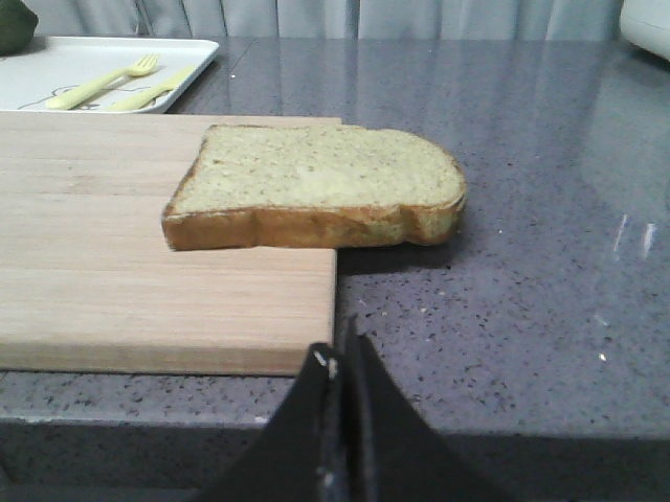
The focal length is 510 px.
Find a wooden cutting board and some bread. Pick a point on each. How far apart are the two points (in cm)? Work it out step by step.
Wooden cutting board: pixel (127, 263), depth: about 22.4 cm
Bread: pixel (319, 183), depth: about 25.4 cm
Difference across the image: about 9.1 cm
Depth difference = 25.4 - 22.4 = 3.0 cm
Total distance = sqrt(difference across the image^2 + depth difference^2) = sqrt(9.1^2 + 3.0^2) = 9.6 cm
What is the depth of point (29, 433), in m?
0.176
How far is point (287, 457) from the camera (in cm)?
7.1
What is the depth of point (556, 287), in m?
0.238
